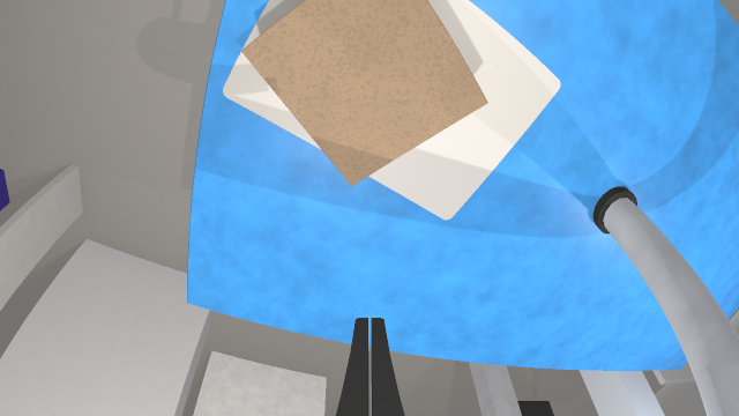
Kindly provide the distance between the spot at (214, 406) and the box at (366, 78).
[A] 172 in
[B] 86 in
[B]
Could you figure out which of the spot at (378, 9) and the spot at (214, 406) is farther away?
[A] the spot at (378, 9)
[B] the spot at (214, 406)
[B]
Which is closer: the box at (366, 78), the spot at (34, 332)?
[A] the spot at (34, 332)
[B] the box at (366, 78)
[B]
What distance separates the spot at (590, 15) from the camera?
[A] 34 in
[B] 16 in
[B]
